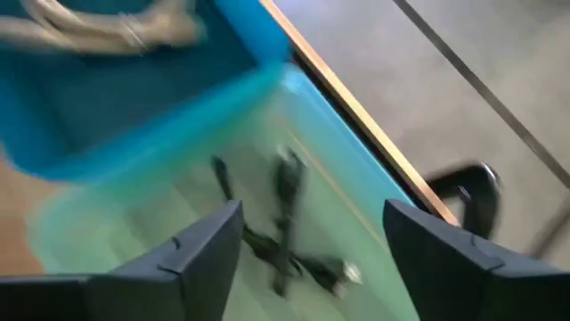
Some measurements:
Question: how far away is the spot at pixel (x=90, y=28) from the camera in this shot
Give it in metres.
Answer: The depth is 0.230 metres.

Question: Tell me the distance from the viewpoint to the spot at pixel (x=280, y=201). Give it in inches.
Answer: It's roughly 9.5 inches from the lens.

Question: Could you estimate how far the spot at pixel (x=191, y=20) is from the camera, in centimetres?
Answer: Looks like 26.6 centimetres.

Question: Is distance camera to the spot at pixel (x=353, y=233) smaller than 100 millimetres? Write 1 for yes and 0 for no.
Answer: 0

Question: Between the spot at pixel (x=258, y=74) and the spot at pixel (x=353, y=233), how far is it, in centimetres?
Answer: The distance is about 15.1 centimetres.

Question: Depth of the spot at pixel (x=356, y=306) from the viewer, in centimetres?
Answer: Around 23.1 centimetres.

